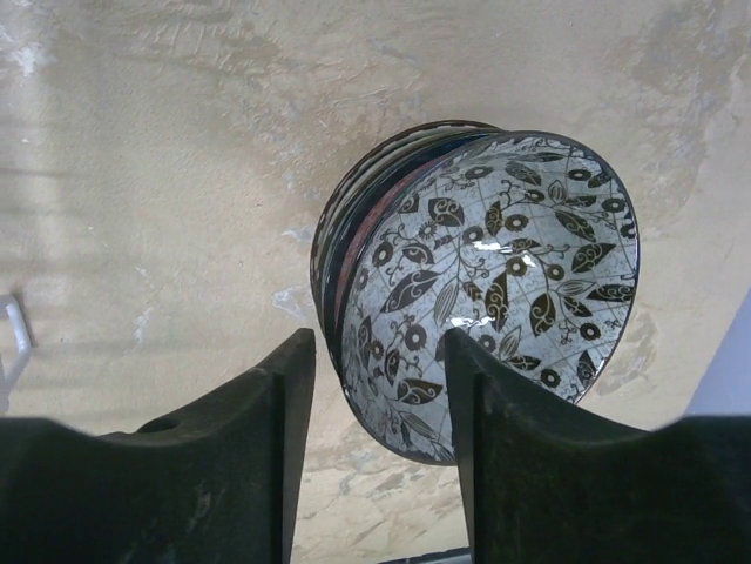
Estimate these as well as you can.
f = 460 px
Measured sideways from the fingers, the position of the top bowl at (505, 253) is 53 millimetres to the right.
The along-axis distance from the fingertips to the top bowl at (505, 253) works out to 53 millimetres.
